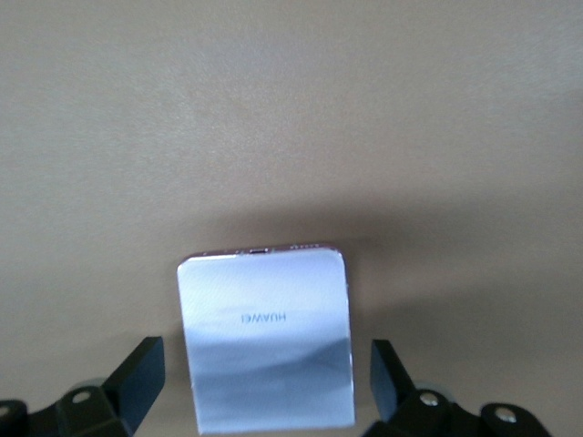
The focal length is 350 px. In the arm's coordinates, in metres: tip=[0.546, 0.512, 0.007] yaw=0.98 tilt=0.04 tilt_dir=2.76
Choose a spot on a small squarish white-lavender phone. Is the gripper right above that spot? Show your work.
Small squarish white-lavender phone: pixel (266, 341)
Spot straight below the gripper: (270, 348)
Offset right in the picture ≈ -0.002 m
Offset up in the picture ≈ 0.006 m
Picture right, in the arm's axes = (cos(yaw), sin(yaw)) = (cos(0.98), sin(0.98)) = (0.557, 0.830)
Picture up, in the arm's axes = (-sin(yaw), cos(yaw)) = (-0.830, 0.557)
Move = offset right × picture right + offset up × picture up = -0.002 × (0.557, 0.830) + 0.006 × (-0.830, 0.557) = (-0.006, 0.002) m
Goal = tip + move = (0.546, 0.512) + (-0.006, 0.002) = (0.540, 0.514) m
Length of the move = √((-0.006)² + 0.002²) = 0.006 m
Lined up (within 0.02 m)? 0.006 < 0.02, so yes
